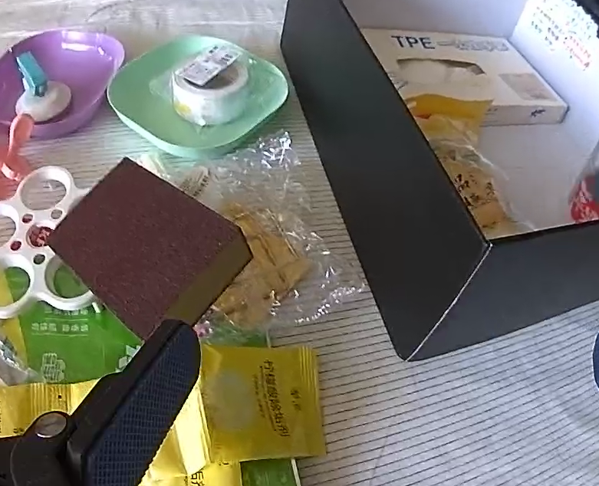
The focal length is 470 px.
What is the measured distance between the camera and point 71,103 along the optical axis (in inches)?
13.41

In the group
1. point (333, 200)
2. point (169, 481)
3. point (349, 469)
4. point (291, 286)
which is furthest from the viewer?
point (333, 200)

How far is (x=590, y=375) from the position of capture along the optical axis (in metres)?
0.257

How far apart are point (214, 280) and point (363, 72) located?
0.135 meters

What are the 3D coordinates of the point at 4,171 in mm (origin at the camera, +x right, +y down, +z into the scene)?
(-203, -40, 274)

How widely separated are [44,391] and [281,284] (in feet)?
0.453

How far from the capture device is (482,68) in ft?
1.390

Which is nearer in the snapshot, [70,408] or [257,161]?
[70,408]

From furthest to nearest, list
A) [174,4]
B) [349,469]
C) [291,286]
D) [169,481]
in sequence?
[174,4] > [291,286] > [349,469] > [169,481]

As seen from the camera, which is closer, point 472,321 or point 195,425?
point 195,425

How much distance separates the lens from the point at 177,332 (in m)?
0.109

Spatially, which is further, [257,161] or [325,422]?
[257,161]

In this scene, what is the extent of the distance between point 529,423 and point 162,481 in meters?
0.199

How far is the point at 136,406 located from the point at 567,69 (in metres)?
0.484

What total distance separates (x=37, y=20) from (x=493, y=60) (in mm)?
489

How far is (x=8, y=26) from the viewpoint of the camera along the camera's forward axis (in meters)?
0.397

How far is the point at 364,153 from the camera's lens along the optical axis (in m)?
0.257

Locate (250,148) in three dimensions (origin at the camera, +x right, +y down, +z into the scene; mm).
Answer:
(-37, -68, 341)

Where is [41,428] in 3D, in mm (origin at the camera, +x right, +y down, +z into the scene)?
(-52, 37, 79)

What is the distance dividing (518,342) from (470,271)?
12.8cm

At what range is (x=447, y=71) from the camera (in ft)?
1.355

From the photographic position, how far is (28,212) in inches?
10.43

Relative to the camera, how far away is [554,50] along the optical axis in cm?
41.4
